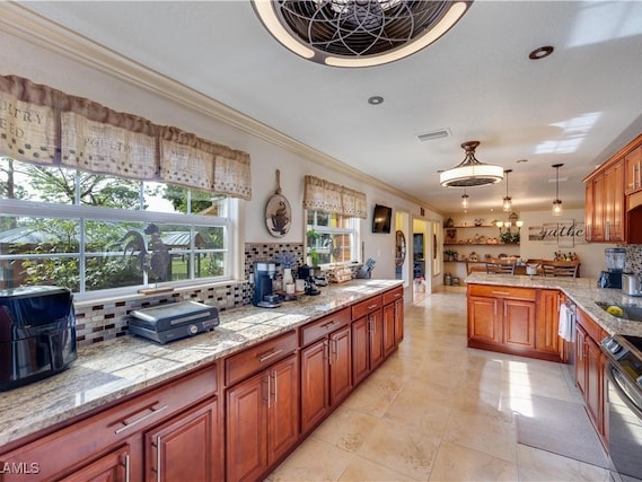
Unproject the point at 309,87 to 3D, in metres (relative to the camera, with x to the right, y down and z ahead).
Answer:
(-0.07, -1.00, 1.90)

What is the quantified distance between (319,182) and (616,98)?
2447 millimetres

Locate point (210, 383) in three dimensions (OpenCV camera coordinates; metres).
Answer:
(-0.51, 0.66, 1.36)

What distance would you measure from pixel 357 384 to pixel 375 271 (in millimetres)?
2399

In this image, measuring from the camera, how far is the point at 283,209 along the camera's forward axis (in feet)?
9.23

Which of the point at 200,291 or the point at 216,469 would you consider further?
the point at 200,291

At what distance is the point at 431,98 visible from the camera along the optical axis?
6.65ft

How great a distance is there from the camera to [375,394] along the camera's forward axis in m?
2.65

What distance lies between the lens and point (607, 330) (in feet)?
5.73

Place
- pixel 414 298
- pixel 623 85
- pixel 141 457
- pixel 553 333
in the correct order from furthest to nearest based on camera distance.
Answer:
pixel 414 298, pixel 553 333, pixel 623 85, pixel 141 457

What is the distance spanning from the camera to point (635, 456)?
1.26 m

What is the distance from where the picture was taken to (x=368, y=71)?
1.72 meters

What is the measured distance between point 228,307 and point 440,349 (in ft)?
9.31

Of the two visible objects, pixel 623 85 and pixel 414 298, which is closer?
pixel 623 85

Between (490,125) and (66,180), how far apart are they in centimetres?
303

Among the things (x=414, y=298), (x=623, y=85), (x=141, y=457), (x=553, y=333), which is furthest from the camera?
(x=414, y=298)

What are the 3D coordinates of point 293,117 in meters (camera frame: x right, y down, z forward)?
(-0.22, -0.99, 2.37)

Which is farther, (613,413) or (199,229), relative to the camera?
(199,229)

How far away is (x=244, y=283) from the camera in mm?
2385

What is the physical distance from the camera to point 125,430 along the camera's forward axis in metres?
1.06

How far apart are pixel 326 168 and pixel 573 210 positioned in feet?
27.0

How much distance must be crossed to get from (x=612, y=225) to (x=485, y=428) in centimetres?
220

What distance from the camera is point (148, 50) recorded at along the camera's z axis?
153cm
